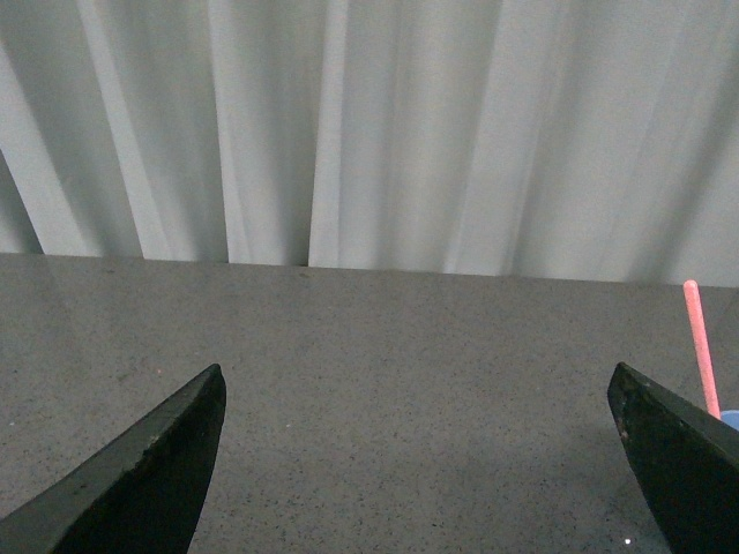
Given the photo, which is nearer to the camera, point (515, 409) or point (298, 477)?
point (298, 477)

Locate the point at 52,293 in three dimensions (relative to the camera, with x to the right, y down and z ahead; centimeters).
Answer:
(-44.1, 1.4, 63.6)

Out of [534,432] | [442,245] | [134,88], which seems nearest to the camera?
[534,432]

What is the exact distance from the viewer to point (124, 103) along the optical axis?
1.856 feet

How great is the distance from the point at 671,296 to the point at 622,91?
11.91 inches

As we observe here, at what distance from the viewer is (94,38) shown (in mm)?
530

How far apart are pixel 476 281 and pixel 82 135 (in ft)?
1.959

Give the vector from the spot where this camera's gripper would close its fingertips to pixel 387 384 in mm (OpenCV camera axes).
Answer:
(11, 86, 388)

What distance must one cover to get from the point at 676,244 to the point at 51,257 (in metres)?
0.953

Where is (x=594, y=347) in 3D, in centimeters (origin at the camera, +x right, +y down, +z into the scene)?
(27.0, 7.7, 55.0)

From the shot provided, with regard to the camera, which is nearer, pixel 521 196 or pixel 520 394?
pixel 520 394

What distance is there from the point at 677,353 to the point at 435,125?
0.407 meters

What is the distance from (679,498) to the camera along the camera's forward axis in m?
0.080

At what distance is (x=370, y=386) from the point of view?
19.19 inches

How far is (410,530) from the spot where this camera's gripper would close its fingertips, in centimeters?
30.0

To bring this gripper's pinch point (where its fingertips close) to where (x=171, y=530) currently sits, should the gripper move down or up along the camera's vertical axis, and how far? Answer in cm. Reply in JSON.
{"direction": "down", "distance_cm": 2.1}

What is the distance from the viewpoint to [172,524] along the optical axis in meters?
0.078

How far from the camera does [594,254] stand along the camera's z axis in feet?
2.187

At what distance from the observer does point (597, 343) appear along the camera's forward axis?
0.559 m

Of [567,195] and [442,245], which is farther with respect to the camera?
[442,245]

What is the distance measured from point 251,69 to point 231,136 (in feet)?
0.282

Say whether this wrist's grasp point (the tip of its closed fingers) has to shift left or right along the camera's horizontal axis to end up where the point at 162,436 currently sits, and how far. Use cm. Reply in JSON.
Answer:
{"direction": "left", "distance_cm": 4.3}

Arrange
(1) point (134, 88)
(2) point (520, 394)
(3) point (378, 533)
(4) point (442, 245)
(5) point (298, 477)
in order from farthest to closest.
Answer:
(4) point (442, 245) > (1) point (134, 88) > (2) point (520, 394) > (5) point (298, 477) > (3) point (378, 533)

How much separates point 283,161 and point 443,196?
230mm

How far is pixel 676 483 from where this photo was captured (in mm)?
80

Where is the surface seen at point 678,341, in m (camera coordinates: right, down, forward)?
(0.382, 0.071, 0.564)

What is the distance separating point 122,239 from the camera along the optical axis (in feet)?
2.424
